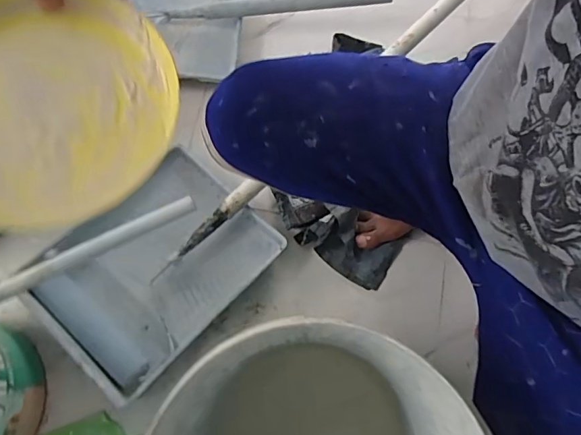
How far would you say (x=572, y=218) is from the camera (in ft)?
0.988

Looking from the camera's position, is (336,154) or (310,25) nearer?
(336,154)

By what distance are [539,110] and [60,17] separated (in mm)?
344

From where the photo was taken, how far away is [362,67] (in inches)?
18.00

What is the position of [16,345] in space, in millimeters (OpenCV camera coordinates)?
(-411, 191, 704)

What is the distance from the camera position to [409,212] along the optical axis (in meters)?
0.507

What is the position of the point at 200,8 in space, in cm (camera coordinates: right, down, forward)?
(-17.1, -39.9, 86.4)

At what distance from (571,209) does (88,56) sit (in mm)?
356

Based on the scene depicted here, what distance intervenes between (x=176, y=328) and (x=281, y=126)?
0.430 m

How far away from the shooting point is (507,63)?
0.398 metres

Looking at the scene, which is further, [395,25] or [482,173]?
[395,25]

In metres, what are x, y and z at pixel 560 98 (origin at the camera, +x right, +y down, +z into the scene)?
(0.166, -0.074, 0.274)

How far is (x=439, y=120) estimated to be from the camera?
46.3 centimetres

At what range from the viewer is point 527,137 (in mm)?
330

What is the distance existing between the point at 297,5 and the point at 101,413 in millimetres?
789

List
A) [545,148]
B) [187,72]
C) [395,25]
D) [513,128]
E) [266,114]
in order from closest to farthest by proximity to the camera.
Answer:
[545,148] < [513,128] < [266,114] < [187,72] < [395,25]

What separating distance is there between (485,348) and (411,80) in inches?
12.43

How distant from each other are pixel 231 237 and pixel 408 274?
31.1 cm

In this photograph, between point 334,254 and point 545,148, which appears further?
point 334,254

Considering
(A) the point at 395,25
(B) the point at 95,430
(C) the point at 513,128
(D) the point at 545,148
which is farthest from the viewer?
(A) the point at 395,25

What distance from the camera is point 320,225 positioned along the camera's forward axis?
2.507 feet

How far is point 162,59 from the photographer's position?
32.9 centimetres

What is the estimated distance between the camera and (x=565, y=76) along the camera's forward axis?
26.4cm
